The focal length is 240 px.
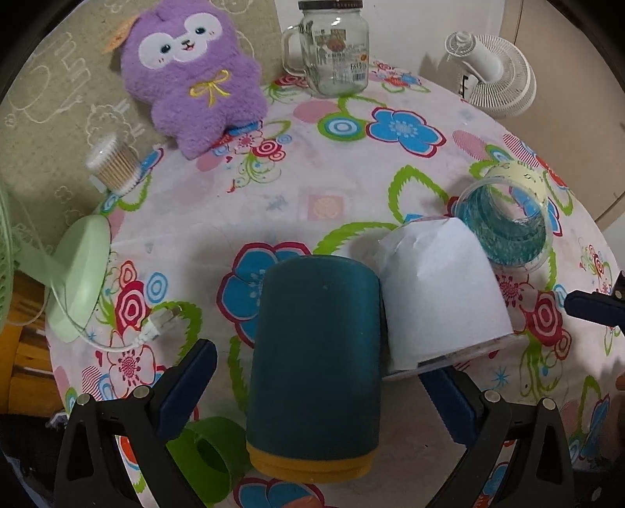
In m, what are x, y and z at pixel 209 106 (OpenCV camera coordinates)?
(-0.108, -0.170, 0.185)

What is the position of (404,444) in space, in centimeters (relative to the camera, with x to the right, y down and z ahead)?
(5.8, 11.2, 11.8)

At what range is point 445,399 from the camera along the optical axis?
0.077 meters

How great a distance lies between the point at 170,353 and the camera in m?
0.155

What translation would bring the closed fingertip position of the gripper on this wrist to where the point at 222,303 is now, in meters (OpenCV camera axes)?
(-0.067, -0.012, 0.035)

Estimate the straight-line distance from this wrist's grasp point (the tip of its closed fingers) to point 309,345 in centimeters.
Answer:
3.3

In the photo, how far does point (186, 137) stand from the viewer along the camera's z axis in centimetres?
20.3

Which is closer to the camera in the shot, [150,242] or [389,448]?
[389,448]

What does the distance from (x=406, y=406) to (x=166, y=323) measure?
0.584ft

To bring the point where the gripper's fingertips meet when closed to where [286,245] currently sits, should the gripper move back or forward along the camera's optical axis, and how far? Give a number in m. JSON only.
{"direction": "forward", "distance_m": 0.047}

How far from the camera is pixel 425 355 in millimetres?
85

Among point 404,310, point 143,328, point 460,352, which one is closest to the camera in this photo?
point 460,352

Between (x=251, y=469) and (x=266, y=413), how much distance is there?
8.1 cm

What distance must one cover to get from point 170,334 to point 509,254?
27.5 centimetres

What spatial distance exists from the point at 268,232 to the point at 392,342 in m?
0.124

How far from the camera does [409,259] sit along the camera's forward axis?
0.104 m

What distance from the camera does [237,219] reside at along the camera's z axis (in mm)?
191

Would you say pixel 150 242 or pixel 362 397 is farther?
pixel 150 242

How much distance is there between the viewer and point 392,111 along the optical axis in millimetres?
231

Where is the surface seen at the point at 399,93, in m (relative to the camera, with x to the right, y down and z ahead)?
(0.117, -0.247, 0.249)

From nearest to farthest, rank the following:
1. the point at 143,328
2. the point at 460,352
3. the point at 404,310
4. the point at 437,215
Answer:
1. the point at 460,352
2. the point at 404,310
3. the point at 143,328
4. the point at 437,215

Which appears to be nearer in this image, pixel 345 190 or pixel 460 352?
pixel 460 352

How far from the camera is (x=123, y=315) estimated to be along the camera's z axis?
17.0cm

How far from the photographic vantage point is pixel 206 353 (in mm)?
98

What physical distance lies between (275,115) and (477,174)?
23.9 cm

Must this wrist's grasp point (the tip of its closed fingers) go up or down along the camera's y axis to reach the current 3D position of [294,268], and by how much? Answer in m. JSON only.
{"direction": "up", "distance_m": 0.036}

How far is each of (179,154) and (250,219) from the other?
16.7cm
